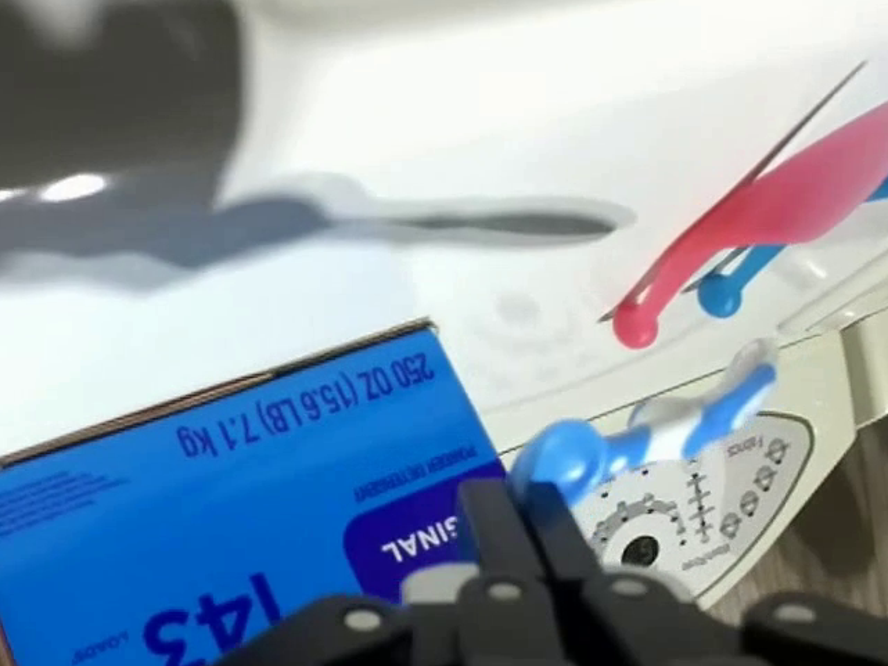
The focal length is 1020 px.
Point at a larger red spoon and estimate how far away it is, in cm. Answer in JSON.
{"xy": [783, 209], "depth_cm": 31.3}
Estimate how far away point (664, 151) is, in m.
0.276
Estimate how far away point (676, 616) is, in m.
0.122
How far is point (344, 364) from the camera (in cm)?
31.4
